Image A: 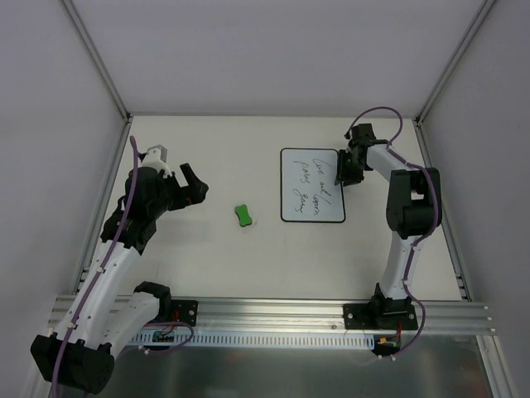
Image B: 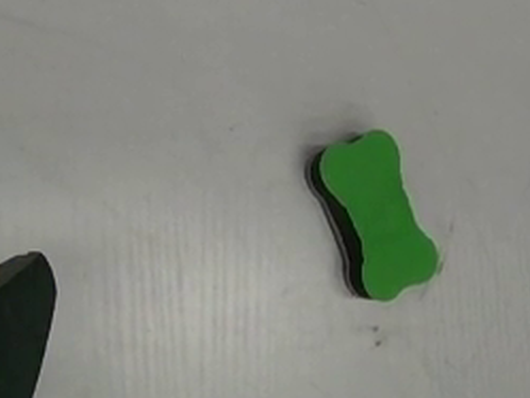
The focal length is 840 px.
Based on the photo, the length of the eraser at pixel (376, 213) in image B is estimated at 70 millimeters.
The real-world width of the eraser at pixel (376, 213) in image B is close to 37 millimeters.
